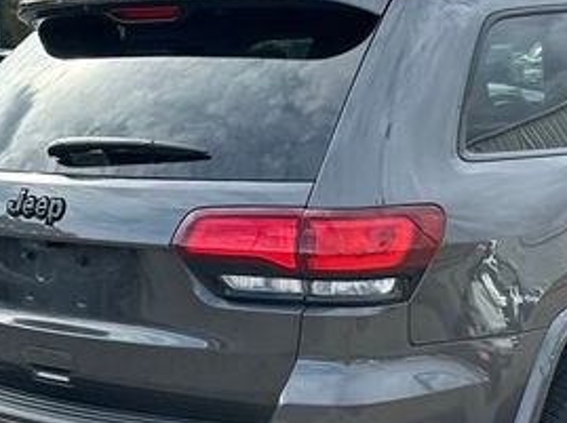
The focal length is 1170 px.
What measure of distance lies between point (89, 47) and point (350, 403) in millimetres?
1339

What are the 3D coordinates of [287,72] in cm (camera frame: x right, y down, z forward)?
(1, -32, 274)

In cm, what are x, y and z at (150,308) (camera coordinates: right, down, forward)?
(-29, 22, 263)

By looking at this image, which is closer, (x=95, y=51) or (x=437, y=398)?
(x=437, y=398)

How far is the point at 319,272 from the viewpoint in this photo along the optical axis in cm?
243

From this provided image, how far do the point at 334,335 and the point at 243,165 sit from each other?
441 millimetres

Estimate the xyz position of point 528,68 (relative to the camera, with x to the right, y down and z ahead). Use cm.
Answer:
(64, -38, 306)

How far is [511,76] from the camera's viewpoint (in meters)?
2.98

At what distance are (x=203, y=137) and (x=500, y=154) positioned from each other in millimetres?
713

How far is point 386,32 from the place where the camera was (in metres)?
2.72

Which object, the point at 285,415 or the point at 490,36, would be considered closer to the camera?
the point at 285,415

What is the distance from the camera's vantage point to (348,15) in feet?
9.13

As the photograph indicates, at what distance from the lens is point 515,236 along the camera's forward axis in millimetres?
2692

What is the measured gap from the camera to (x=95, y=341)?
8.91ft

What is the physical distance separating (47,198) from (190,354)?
550 mm

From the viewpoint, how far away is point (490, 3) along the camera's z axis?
2.99m

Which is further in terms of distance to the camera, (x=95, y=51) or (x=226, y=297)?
(x=95, y=51)

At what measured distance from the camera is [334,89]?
264cm

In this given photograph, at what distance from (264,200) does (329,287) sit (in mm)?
234

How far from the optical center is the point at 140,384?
8.76ft

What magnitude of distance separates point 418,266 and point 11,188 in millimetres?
1063
